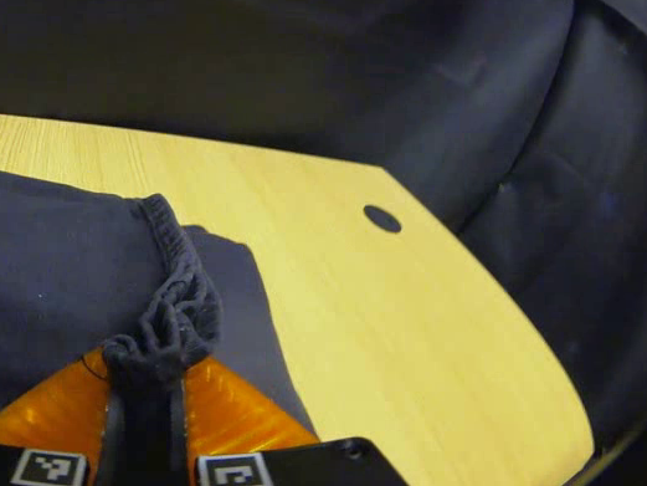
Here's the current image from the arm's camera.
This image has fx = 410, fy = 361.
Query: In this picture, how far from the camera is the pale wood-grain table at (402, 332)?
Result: 322 millimeters
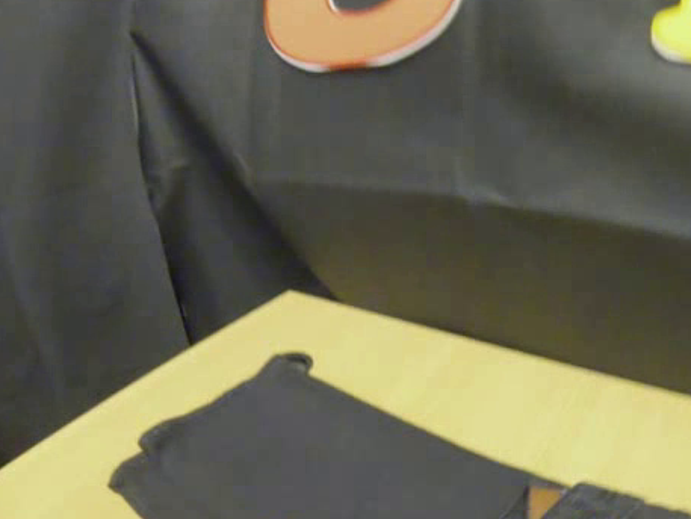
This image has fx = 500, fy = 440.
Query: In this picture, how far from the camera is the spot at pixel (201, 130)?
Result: 685 millimeters
